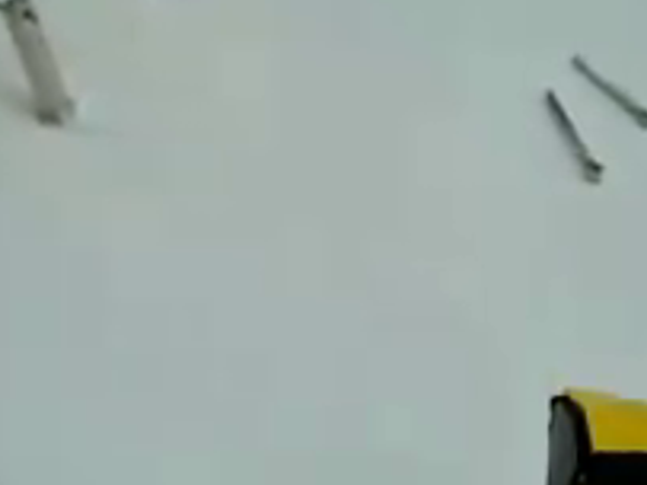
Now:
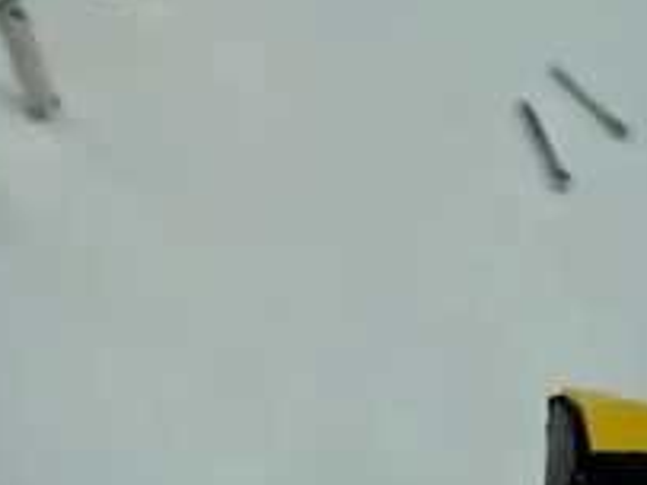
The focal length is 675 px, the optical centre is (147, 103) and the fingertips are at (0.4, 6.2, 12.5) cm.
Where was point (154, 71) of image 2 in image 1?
[166, 68]
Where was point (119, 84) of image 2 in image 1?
[126, 79]
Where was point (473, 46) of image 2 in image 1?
[478, 39]
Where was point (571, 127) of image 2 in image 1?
[595, 116]
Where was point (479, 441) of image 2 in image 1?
[487, 440]
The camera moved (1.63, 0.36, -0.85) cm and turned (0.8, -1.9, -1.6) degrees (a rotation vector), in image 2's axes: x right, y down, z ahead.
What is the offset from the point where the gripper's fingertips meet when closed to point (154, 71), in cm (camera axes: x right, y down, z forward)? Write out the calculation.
In image 1: (166, 68)
Lens distortion: small
Without the rotation = (166, 68) rotated by (-0.8, 1.9, 1.6) degrees = (189, 78)
Parallax in x = 189 - 154 = 35 px
Pixels from centre = 189 - 147 = 42 px
Depth = (focal length * move right - pixels from centre * move ahead) / parallax = (675 * 1.63 - 42 * (-0.85)) / 35 = (1100.25 - (-35.7)) / 35 = 1135.95 / 35 = 32.5 cm
Right of the camera = (x - centre x) * depth / focal length = (154 - 147) * 32.5 / 675 = 0.3 cm
Down from the camera = (y - centre y) * depth / focal length = (71 - 103) * 32.5 / 675 = -1.5 cm
From the fingertips = (right, down, depth) - fingertips = (0.3, -1.5, 32.5) - (0.4, 6.2, 12.5) = (-0.1, -7.7, 20.0) cm
Would the fingertips close on that exact spot? no
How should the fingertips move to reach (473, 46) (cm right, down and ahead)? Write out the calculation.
In image 1: (478, 39)
Lens distortion: too large to triangulate
Estimated depth ≈ 29.2 cm
Right of the camera ≈ 15.4 cm
Down from the camera ≈ -2.7 cm
From the fingertips = (right, down, depth) - fingertips = (15.4, -2.7, 29.2) - (0.4, 6.2, 12.5) = (15.0, -8.9, 16.7) cm
Would the fingertips close on that exact spot? no
